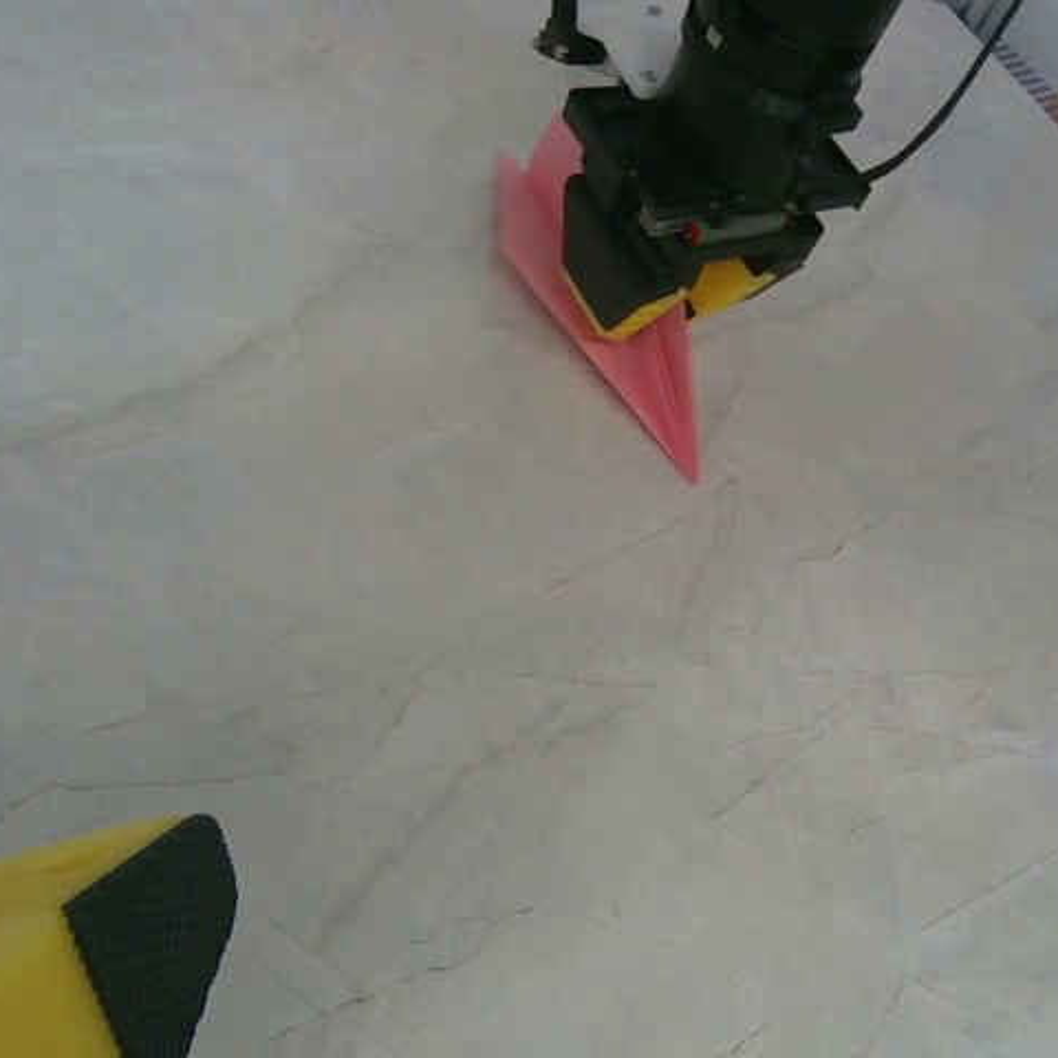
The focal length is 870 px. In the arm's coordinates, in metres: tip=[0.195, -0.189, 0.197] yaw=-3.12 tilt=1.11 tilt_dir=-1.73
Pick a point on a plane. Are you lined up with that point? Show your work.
Plane: pixel (653, 395)
Where the gripper would land if it went straight down: (421, 1038)
Error right in the picture: about 0.062 m
Error up in the picture: about 0.244 m
Picture right, in the arm's axes = (cos(yaw), sin(yaw)) = (cos(-3.12), sin(-3.12)) = (-1.000, -0.022)
Picture up, in the arm's axes = (-sin(yaw), cos(yaw)) = (0.022, -1.000)
Move = error right * picture right + error up * picture up = 0.062 * (-1.000, -0.022) + 0.244 * (0.022, -1.000) = (-0.057, -0.245) m
Target = tip + move = (0.195, -0.189) + (-0.057, -0.245) = (0.138, -0.434) m
Distance to move = sqrt((-0.057)^2 + (-0.245)^2) = 0.252 m
Lined up (within 0.02 m)? 0.252 >= 0.02, so no
